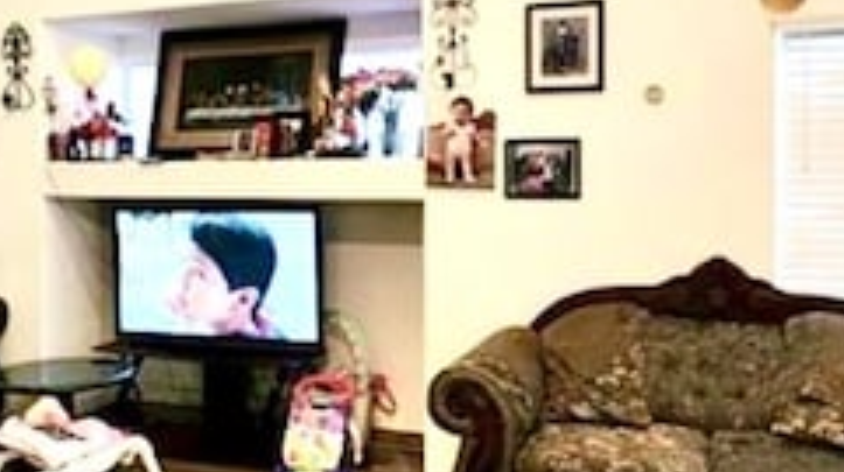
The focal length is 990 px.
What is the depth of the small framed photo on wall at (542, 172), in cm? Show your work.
Endpoints: (502, 168), (582, 168)
True span ~ 32.7 cm
Span in pixels = 582 - 502 = 80 px
Depth = focal length * true span / span in pixels = 990 * 32.7 / 80 = 404.7 cm
